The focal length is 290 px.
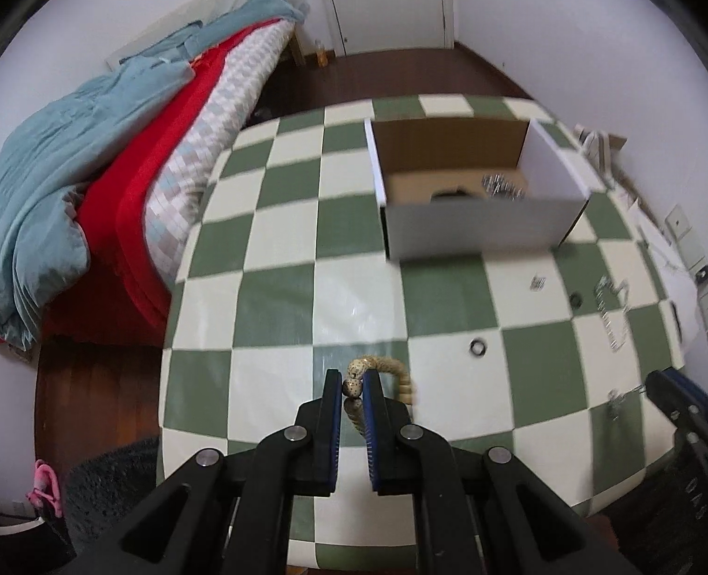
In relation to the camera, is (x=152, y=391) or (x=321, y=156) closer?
(x=321, y=156)

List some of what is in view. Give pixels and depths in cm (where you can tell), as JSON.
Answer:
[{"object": "green-and-cream checked worktop", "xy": [282, 294], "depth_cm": 24.8}, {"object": "black ring", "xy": [478, 347]}, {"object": "bead bracelet", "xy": [353, 387]}, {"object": "open cardboard box", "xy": [478, 228], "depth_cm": 20.6}, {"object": "silver chain", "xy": [613, 312]}]

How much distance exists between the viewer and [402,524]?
14.8cm

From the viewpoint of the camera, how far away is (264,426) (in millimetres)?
196

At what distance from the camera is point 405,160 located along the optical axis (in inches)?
11.01

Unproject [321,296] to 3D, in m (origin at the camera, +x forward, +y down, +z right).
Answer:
(0.241, 0.007, -0.027)

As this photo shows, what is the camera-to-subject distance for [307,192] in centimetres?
30.4

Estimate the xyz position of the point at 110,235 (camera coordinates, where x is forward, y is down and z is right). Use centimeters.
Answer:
(30.4, -8.3, -35.9)

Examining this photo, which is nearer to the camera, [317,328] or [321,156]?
[317,328]

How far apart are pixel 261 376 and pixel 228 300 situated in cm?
8.5

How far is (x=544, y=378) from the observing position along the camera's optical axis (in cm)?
17.9

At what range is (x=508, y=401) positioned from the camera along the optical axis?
0.177 m

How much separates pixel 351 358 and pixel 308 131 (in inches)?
12.87

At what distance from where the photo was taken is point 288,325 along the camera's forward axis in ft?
0.766

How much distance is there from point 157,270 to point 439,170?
398mm

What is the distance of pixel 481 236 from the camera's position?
21.5 cm

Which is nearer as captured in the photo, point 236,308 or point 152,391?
point 236,308

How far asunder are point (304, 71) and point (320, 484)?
2.232m
